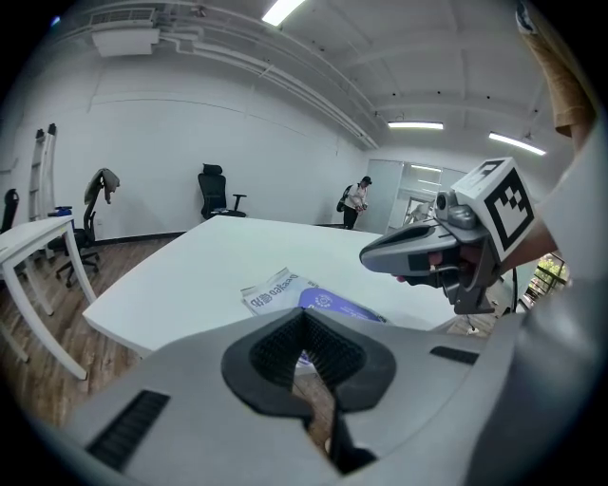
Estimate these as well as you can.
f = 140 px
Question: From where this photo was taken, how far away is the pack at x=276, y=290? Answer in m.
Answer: 0.21

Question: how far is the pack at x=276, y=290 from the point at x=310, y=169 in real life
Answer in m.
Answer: 3.40

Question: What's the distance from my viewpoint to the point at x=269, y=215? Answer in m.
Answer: 2.93

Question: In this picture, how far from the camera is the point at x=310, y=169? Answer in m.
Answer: 3.12

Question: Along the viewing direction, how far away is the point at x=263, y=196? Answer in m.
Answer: 2.68

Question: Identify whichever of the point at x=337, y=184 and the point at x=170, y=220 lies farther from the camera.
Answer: point at x=337, y=184

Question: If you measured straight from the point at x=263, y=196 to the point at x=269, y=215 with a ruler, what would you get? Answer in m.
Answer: 0.44

